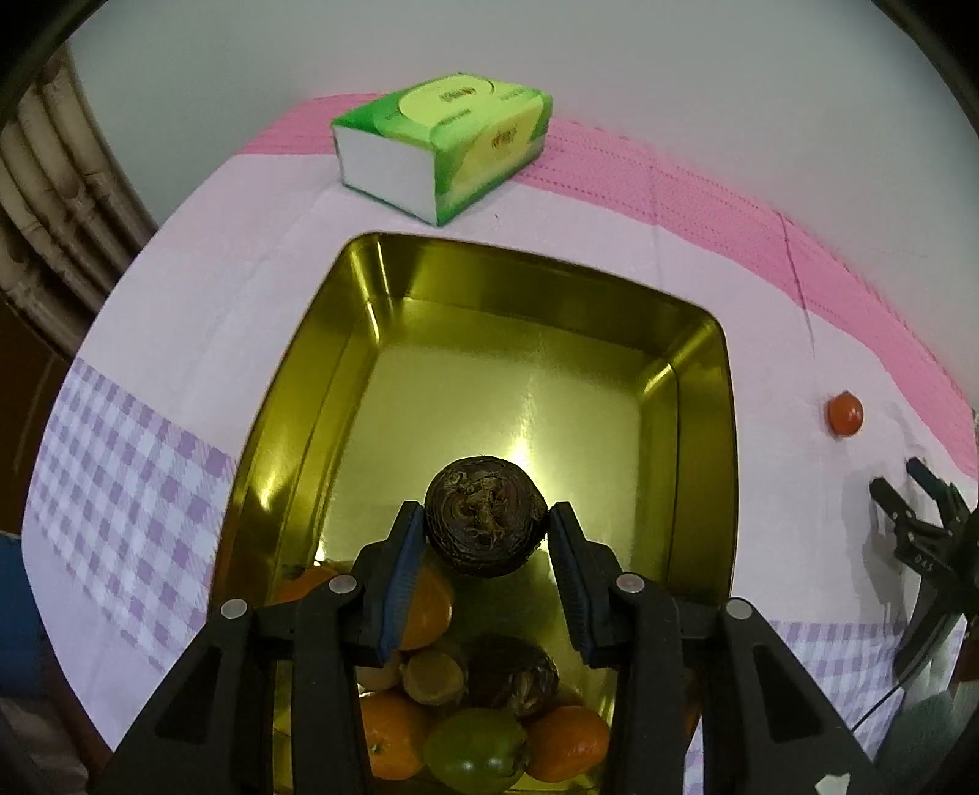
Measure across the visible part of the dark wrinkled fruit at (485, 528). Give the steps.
Physical size ≈ 3.8 cm
Edge pixels: (485, 456), (485, 576)
Apparent size = 576 − 456 = 120 px
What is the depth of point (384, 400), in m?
0.172
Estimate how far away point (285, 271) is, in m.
0.200
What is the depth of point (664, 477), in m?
0.170
